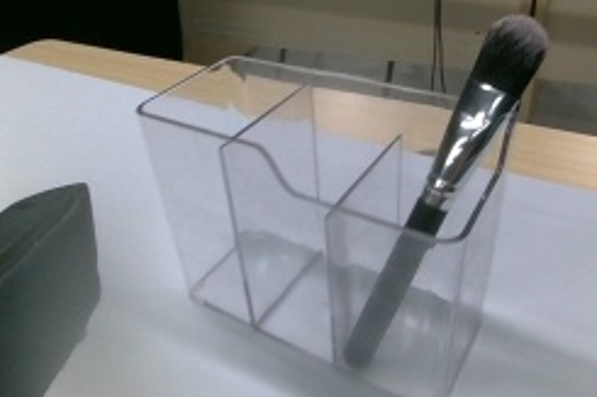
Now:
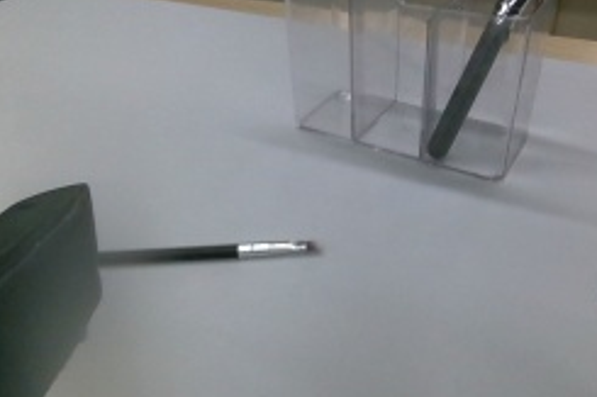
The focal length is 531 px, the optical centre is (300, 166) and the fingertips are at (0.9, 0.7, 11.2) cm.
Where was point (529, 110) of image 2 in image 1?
[484, 284]
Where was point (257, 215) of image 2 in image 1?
out of view
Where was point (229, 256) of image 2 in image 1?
out of view
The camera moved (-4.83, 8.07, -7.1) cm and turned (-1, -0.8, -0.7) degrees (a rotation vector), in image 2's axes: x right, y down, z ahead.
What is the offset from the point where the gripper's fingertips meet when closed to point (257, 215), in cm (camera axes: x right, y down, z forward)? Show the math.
Match in image 1: out of view, so can't triangulate
Depth by eye: about 26.0 cm
Right of the camera = (x - centre x) * depth / focal length = (257 - 300) * 26.0 / 531 = -2.1 cm
Down from the camera = (y - centre y) * depth / focal length = (215 - 166) * 26.0 / 531 = 2.4 cm
From the fingertips = (right, down, depth) - fingertips = (-2.1, 2.4, 26.0) - (0.9, 0.7, 11.2) = (-3.0, 1.7, 14.8) cm
Would the fingertips close on that exact spot? no
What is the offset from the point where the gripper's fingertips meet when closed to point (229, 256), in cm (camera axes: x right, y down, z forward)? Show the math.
Match in image 1: out of view, so can't triangulate
Depth by eye: about 23.7 cm
Right of the camera = (x - centre x) * depth / focal length = (229 - 300) * 23.7 / 531 = -3.2 cm
Down from the camera = (y - centre y) * depth / focal length = (256 - 166) * 23.7 / 531 = 4.0 cm
From the fingertips = (right, down, depth) - fingertips = (-3.2, 4.0, 23.7) - (0.9, 0.7, 11.2) = (-4.1, 3.3, 12.5) cm
Would the fingertips close on that exact spot? no
